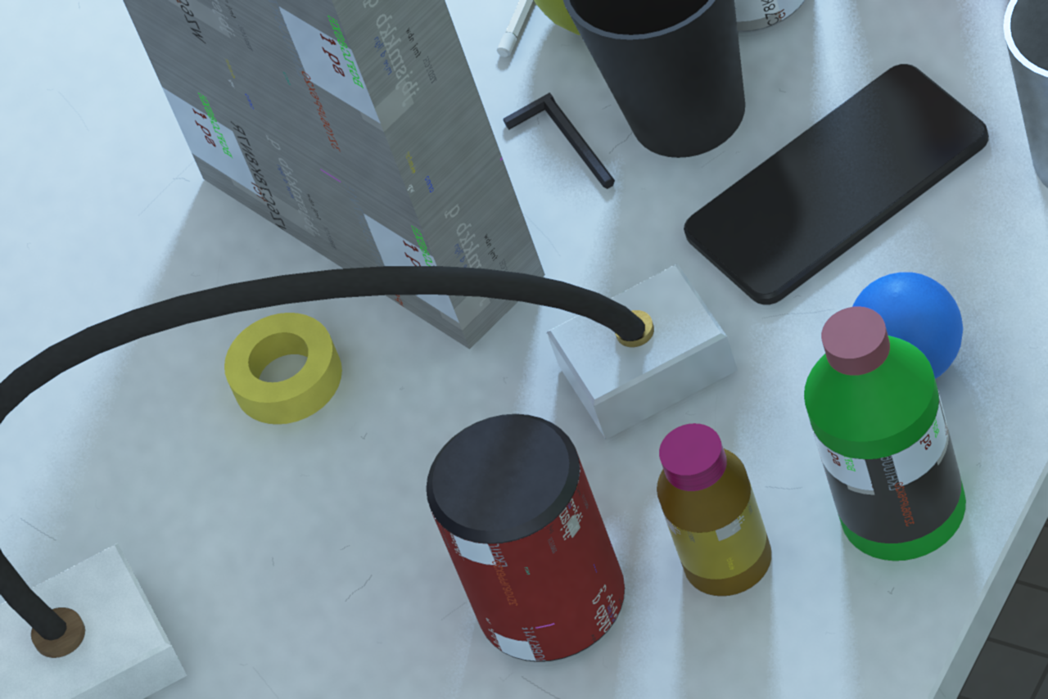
How far from the hex key at (566,131) is the phone at (835,183) (meters)? Answer: The distance is about 0.15 metres.
How far from the bottle at (711,512) is the can at (526,537) (meters)? Answer: The distance is about 0.09 metres.
How far from the spot at (675,148) is the spot at (930,452) (meters)? Answer: The distance is about 0.30 metres.
How far from the spot at (637,381) is the spot at (749,245) (meters)? Answer: The distance is about 0.11 metres.
